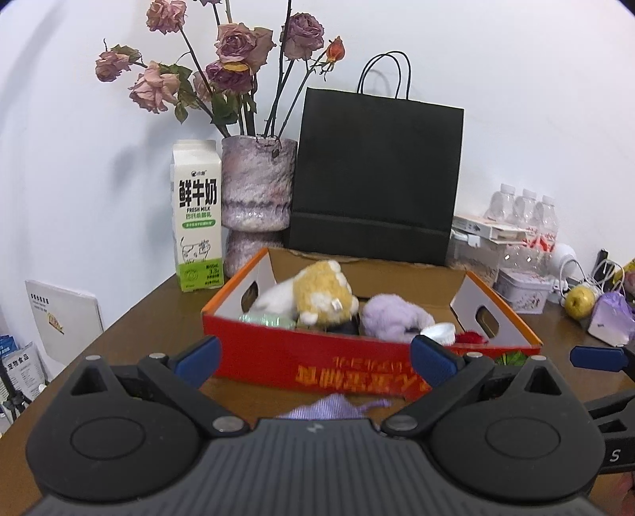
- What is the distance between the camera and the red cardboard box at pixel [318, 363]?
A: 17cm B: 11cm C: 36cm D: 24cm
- D: 24cm
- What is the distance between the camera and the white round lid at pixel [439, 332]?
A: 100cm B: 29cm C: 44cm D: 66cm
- B: 29cm
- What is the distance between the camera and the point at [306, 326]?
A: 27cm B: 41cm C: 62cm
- A: 27cm
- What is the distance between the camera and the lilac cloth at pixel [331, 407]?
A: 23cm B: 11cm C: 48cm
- A: 23cm
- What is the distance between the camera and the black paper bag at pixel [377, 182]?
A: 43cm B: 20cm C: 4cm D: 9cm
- A: 43cm
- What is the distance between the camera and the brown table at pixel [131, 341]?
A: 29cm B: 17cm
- A: 29cm
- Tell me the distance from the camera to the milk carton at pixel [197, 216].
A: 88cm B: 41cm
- B: 41cm
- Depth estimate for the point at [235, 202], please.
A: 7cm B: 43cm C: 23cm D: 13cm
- B: 43cm
